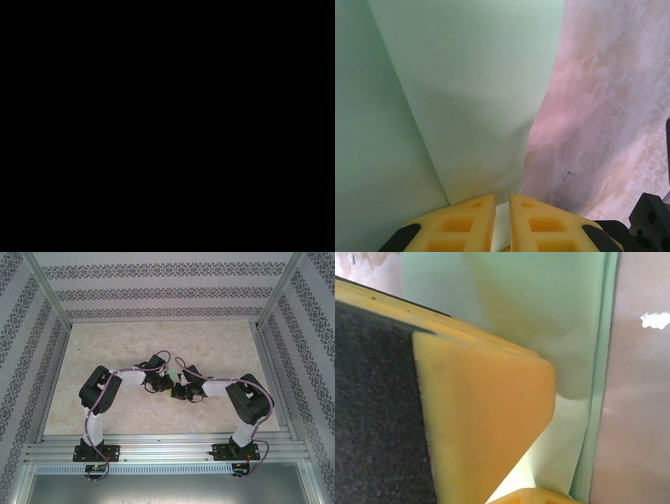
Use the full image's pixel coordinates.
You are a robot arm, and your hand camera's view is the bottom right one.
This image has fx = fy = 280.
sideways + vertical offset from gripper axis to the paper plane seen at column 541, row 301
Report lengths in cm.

0.1 right; 6.3 up

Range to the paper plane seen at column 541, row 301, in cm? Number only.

7.7

